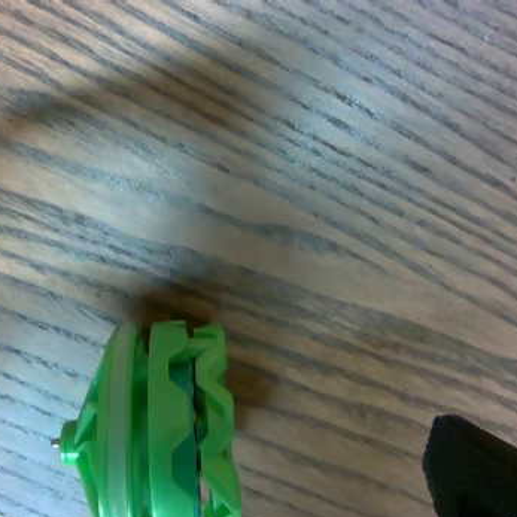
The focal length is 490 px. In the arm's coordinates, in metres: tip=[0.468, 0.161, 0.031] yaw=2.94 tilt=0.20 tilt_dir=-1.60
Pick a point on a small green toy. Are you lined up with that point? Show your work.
Small green toy: pixel (149, 437)
Spot straight below the gripper: (188, 443)
Offset right in the picture ≈ -0.006 m
Offset up in the picture ≈ 0.008 m
Picture right, in the arm's axes = (cos(yaw), sin(yaw)) = (cos(2.94), sin(2.94)) = (-0.980, 0.200)
Picture up, in the arm's axes = (-sin(yaw), cos(yaw)) = (-0.200, -0.980)
Move = offset right × picture right + offset up × picture up = -0.006 × (-0.980, 0.200) + 0.008 × (-0.200, -0.980) = (0.004, -0.009) m
Target = tip + move = (0.468, 0.161) + (0.004, -0.009) = (0.472, 0.152) m
Length of the move = √(0.004² + (-0.009)²) = 0.010 m
Lined up (within 0.02 m)? 0.010 < 0.02, so yes
